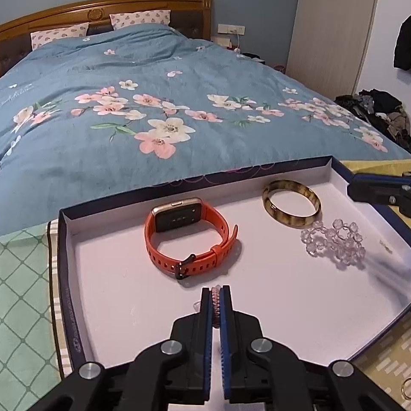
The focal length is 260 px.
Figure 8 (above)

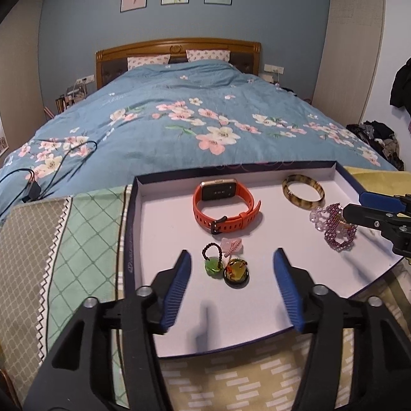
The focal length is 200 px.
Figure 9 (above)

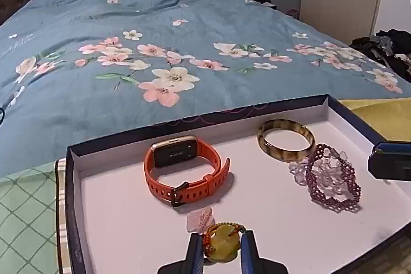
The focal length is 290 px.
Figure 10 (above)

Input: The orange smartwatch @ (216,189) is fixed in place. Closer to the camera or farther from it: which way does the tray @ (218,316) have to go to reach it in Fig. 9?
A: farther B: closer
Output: A
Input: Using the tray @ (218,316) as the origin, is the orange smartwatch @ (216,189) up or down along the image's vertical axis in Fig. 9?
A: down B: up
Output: B
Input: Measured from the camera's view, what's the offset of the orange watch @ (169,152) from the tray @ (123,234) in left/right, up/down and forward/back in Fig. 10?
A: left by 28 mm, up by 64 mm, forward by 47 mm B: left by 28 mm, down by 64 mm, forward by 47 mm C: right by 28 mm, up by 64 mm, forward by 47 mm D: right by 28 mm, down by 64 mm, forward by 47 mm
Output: C
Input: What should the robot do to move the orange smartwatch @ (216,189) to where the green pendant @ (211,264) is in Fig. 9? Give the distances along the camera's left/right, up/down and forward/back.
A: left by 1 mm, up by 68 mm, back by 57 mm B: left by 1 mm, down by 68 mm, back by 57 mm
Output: B
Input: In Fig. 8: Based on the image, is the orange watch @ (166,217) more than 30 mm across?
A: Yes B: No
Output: A
